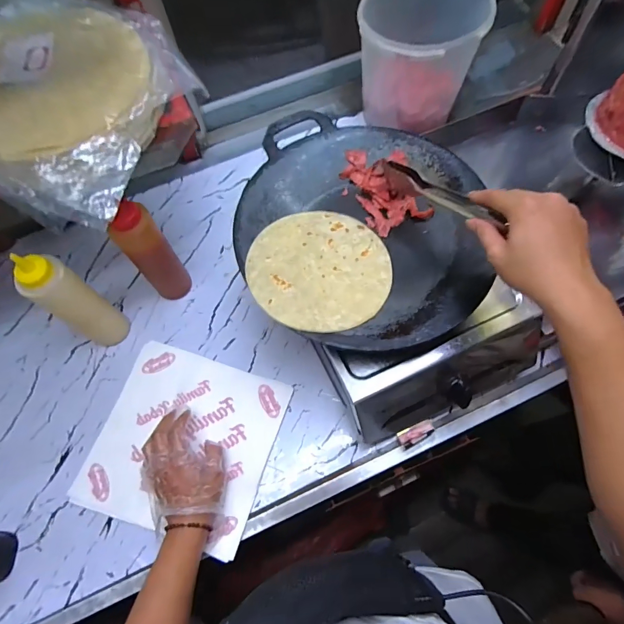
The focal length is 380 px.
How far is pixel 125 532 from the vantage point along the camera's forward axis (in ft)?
1.624

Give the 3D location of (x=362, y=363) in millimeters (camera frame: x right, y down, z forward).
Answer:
(65, 67, 474)

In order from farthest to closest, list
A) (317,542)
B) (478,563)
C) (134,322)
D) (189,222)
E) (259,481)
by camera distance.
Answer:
(478,563) > (317,542) > (189,222) > (134,322) > (259,481)

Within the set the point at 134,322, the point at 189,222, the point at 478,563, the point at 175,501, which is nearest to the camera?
the point at 175,501

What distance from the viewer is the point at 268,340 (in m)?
0.617

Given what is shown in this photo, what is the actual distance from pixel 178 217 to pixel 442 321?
0.518 m

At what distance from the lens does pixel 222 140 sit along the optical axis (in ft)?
2.606

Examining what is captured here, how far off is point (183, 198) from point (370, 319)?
1.573 feet

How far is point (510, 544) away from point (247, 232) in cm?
143.6

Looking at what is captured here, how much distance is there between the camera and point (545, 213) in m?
0.352

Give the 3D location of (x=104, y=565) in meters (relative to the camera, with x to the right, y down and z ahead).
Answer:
(-0.278, 0.343, 0.482)

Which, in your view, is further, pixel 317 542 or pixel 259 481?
pixel 317 542

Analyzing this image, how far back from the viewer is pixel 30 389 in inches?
23.48

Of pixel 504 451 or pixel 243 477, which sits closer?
pixel 243 477

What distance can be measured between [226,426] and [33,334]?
363 mm

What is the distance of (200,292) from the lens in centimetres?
66.0

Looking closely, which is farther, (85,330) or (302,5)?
(302,5)

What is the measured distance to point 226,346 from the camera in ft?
2.004

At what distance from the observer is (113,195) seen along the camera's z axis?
0.409 m

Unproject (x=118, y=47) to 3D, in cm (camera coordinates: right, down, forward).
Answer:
(-20.7, -27.9, 44.5)

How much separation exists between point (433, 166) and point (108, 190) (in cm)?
41.1

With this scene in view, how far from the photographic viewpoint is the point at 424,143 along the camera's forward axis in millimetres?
560

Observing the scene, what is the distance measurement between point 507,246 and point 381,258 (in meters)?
0.161
